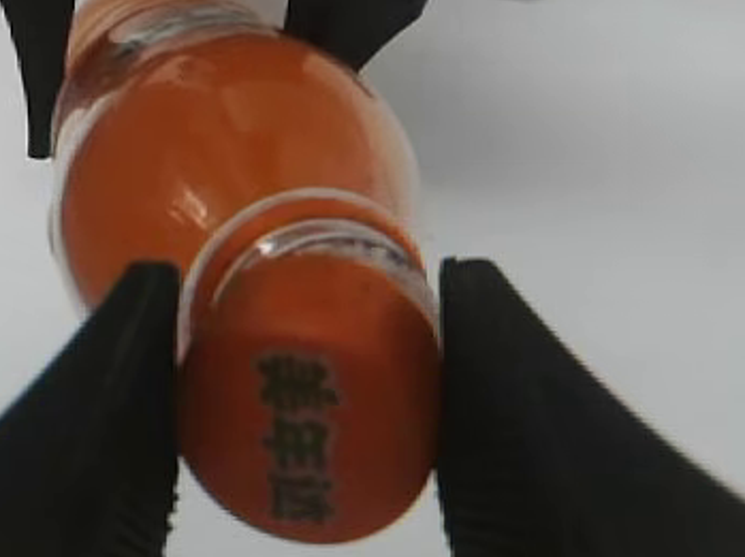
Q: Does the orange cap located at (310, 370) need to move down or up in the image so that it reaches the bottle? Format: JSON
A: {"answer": "up"}
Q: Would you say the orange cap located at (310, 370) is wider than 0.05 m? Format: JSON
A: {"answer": false}
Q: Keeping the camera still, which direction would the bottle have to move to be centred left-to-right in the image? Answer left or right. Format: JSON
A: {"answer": "right"}
